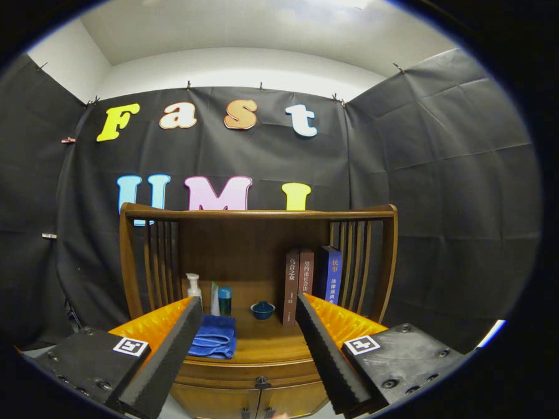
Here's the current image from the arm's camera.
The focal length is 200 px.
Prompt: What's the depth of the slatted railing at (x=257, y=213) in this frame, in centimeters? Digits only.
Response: 33.5

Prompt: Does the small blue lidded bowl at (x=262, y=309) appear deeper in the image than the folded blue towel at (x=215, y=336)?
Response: yes

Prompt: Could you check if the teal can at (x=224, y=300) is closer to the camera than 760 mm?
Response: yes

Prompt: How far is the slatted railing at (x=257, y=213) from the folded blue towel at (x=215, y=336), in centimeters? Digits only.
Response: 33.0

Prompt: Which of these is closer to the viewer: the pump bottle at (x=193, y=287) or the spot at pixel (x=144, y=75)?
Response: pump bottle at (x=193, y=287)

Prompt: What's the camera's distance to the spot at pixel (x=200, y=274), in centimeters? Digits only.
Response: 61.6

